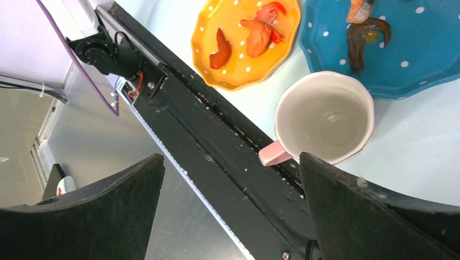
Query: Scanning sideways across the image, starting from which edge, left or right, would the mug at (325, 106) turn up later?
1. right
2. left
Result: 2.
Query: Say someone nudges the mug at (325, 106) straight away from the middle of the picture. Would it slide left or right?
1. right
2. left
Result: 1.
